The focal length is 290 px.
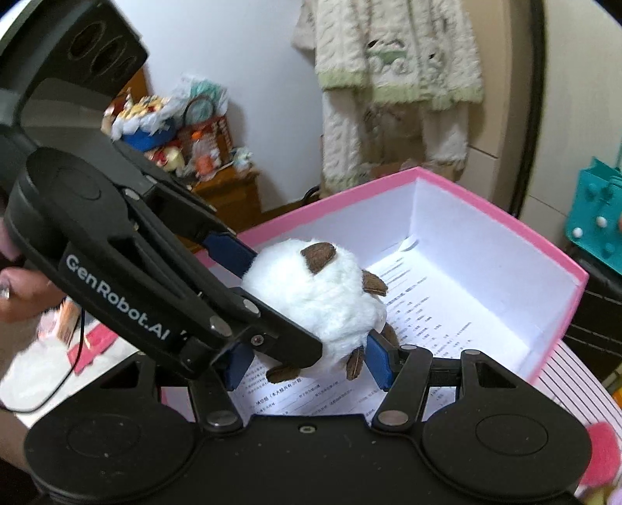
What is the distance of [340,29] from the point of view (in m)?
0.533

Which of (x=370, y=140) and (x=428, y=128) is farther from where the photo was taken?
(x=370, y=140)

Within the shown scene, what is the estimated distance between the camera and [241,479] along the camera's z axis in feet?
0.130

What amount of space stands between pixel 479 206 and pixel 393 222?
100mm

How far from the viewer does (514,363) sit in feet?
0.699

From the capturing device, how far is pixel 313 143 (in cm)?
137.4

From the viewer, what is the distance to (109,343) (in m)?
0.557

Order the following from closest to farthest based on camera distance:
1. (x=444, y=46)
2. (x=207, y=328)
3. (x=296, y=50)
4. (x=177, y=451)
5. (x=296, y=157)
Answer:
1. (x=177, y=451)
2. (x=207, y=328)
3. (x=444, y=46)
4. (x=296, y=50)
5. (x=296, y=157)

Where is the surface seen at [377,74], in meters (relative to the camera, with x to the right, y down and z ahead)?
(0.192, -0.526, 0.633)

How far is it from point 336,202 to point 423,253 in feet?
0.469

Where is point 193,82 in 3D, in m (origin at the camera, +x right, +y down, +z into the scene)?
(-0.443, -0.729, 0.897)

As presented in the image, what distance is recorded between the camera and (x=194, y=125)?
38.23 inches

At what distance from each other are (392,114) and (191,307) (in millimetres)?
1292

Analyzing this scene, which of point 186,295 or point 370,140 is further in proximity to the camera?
point 370,140

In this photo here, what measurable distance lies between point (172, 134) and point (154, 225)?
3.506 ft

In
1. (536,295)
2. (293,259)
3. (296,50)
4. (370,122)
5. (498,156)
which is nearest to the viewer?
(293,259)

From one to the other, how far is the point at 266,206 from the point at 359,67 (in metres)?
0.982

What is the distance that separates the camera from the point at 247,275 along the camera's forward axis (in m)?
0.143

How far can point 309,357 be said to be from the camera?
12.2 centimetres

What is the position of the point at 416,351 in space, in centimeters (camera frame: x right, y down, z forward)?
(3.9, 2.9, 9.5)

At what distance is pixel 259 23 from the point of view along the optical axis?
89.4cm

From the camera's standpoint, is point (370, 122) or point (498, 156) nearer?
point (498, 156)

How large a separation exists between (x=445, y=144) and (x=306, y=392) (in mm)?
1033
